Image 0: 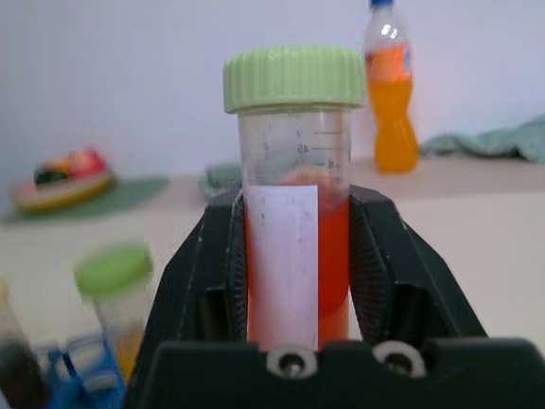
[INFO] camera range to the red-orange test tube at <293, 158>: 8 cm.
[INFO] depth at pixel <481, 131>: 60 cm.
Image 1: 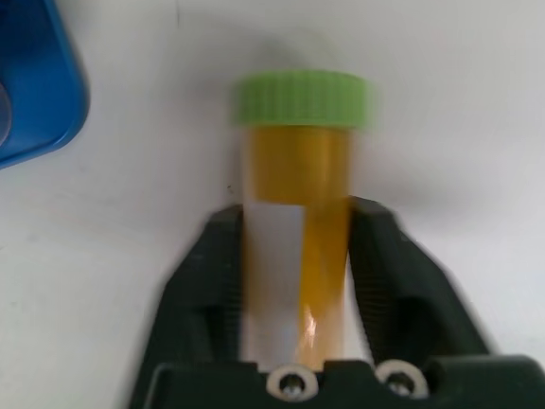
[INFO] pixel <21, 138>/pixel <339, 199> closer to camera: Pixel <339, 199>.
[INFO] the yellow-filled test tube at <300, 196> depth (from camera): 9 cm.
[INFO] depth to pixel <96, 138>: 12 cm.
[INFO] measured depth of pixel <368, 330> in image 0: 8 cm.
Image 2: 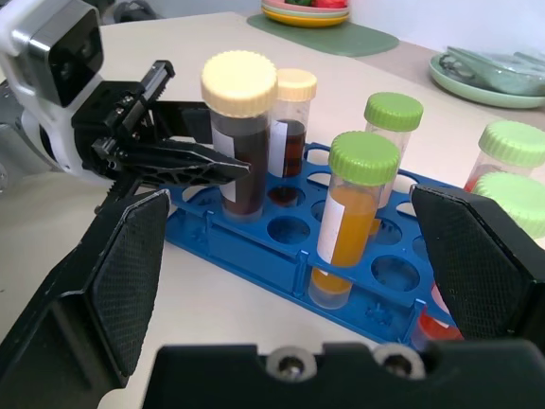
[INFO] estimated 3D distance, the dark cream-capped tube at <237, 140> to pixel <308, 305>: 12 cm.
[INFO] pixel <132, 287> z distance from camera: 8 cm.
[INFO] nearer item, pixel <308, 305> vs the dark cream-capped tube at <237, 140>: The dark cream-capped tube at <237, 140>.
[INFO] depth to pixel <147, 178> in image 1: 12 cm.
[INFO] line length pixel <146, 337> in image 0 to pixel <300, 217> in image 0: 4 cm.
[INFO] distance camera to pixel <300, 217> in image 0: 8 cm.
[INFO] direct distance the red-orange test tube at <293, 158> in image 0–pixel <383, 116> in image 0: 50 cm.
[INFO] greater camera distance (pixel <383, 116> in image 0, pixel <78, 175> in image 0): Pixel <78, 175> in image 0.
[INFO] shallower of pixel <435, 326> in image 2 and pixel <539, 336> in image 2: Pixel <539, 336> in image 2.
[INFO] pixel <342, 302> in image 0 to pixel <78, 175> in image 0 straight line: 78 cm.
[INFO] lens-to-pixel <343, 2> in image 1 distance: 11 cm.
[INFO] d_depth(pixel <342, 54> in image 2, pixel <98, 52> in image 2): 47 cm.
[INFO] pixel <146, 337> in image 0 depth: 7 cm.
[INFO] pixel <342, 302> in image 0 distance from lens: 10 cm.
